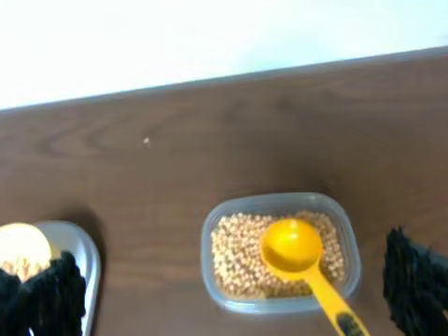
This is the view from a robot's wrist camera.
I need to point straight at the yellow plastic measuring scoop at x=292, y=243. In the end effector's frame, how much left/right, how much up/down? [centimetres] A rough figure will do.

8 cm to the right / 15 cm down

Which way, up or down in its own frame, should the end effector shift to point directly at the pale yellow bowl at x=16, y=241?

down

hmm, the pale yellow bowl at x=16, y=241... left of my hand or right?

left

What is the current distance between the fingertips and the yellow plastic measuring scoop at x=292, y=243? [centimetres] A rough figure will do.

26 cm

